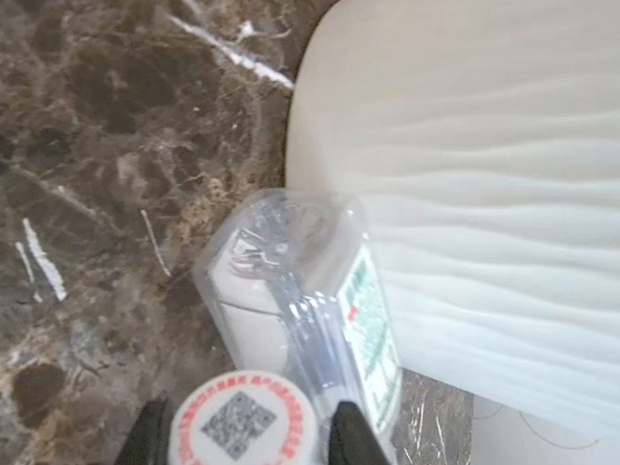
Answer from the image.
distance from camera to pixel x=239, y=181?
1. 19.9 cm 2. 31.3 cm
1
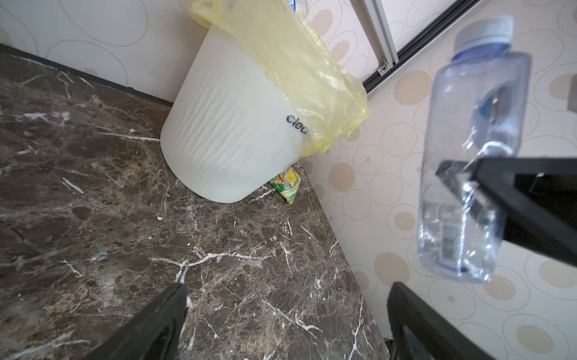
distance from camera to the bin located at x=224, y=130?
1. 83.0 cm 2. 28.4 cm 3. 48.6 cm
2
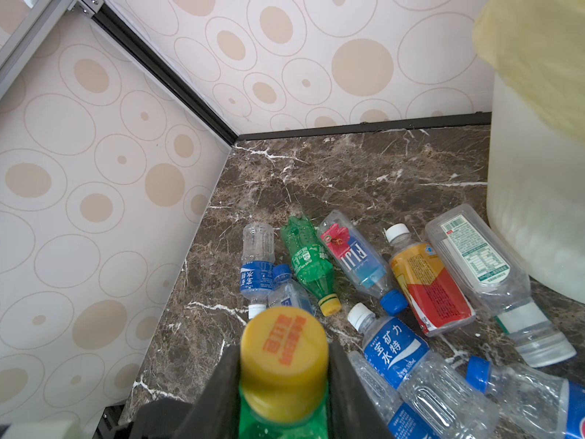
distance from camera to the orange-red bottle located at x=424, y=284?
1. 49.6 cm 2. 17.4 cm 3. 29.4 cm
3
